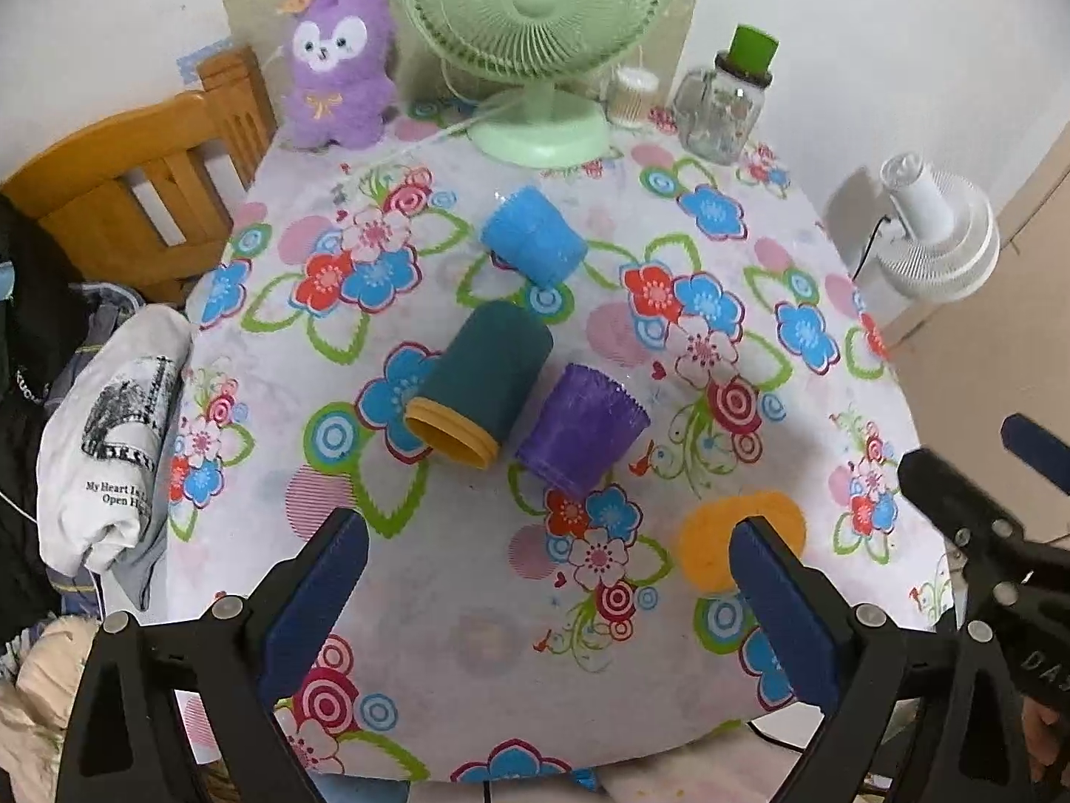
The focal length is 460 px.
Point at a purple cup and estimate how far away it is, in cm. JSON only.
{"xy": [588, 424], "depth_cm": 27.6}
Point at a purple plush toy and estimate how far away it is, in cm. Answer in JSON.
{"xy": [342, 36], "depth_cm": 35.1}
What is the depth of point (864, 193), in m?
0.750
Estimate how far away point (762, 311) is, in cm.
41.2
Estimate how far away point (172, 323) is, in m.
0.499
